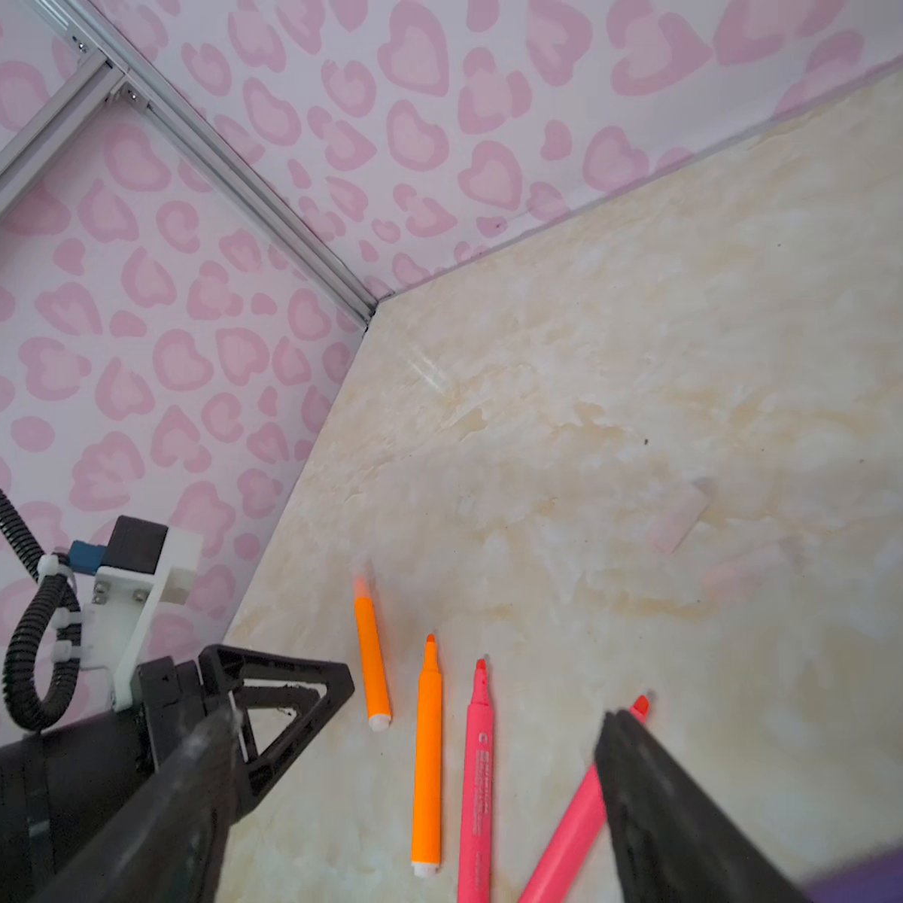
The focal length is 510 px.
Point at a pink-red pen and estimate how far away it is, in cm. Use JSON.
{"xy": [474, 867], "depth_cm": 25.0}
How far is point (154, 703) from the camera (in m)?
0.198
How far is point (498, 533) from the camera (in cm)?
36.2
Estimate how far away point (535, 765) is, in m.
0.266
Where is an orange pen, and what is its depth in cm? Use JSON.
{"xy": [374, 672], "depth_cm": 36.2}
